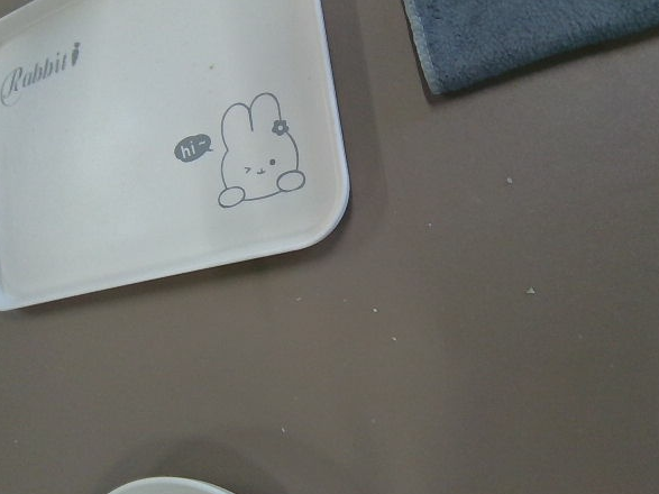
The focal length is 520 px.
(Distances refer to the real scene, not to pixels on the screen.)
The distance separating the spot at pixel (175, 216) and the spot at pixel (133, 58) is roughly twelve centimetres.
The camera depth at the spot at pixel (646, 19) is twenty-three centimetres.
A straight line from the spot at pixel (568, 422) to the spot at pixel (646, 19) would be nineteen centimetres long.
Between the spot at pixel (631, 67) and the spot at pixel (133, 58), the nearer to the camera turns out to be the spot at pixel (631, 67).
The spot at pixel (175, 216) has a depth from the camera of thirty-four centimetres.
